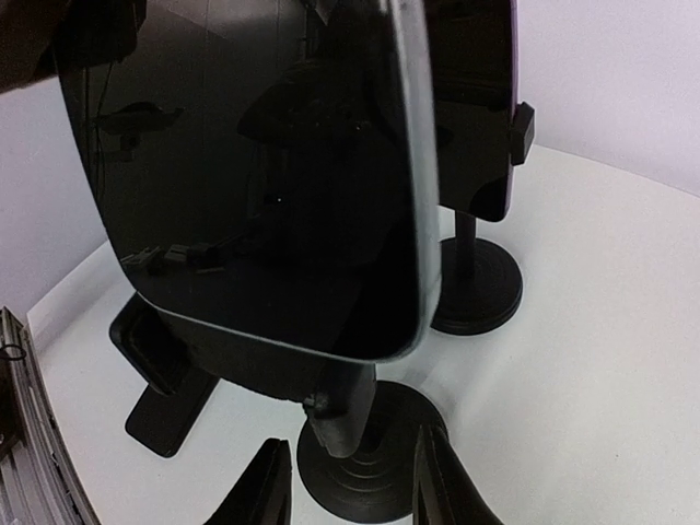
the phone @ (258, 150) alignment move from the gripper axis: 0.011m to the left / 0.080m up
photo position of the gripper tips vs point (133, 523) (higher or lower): higher
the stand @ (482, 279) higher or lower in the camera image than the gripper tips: higher
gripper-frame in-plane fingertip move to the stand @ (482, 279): 0.132m to the right / 0.072m down
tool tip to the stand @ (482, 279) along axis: 0.227m
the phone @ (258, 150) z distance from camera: 0.048m
